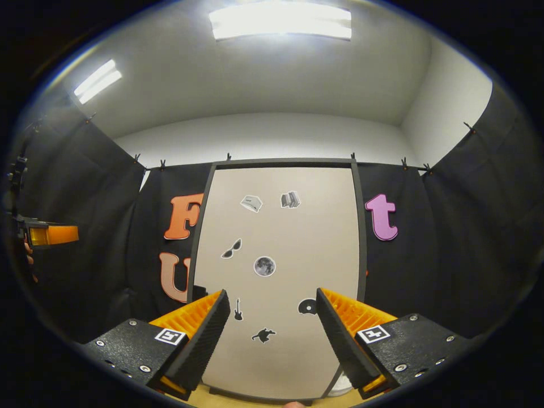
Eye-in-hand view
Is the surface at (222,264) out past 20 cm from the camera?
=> yep
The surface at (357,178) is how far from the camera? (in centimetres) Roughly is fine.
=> approximately 42 cm
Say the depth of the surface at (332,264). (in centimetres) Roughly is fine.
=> approximately 34 cm
